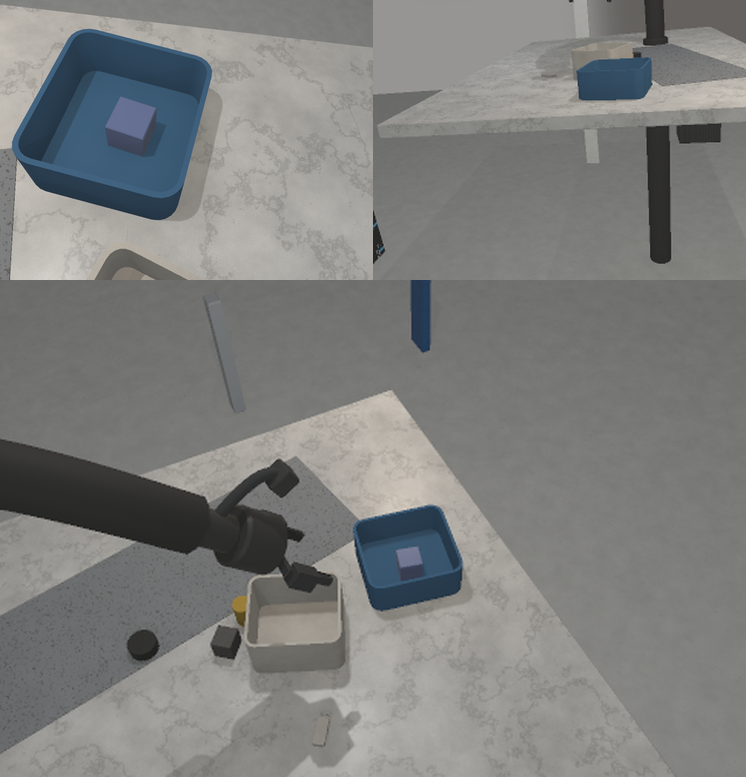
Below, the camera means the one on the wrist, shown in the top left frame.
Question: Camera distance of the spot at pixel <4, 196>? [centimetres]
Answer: approximately 29.7 centimetres

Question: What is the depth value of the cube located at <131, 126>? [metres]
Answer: approximately 0.300 metres

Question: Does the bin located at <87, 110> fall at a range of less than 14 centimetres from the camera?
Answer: no

